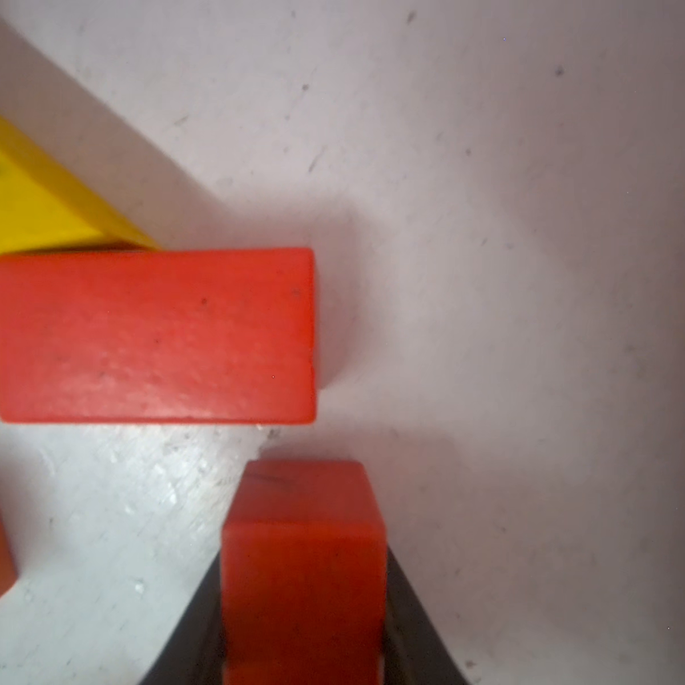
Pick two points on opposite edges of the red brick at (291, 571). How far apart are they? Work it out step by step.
Real span ≈ 2.9 cm
Edge pixels: (221, 571), (386, 571)
Span in pixels = 386 - 221 = 165 px
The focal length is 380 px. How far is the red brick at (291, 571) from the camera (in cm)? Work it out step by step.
Depth = focal length · real span / span in pixels = 380 · 2.9 / 165 = 6.7 cm
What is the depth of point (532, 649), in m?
0.099
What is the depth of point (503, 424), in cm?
9.5
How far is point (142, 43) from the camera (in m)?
0.091
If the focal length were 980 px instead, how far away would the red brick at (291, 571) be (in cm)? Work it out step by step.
Depth = focal length · real span / span in pixels = 980 · 2.9 / 165 = 17.2 cm
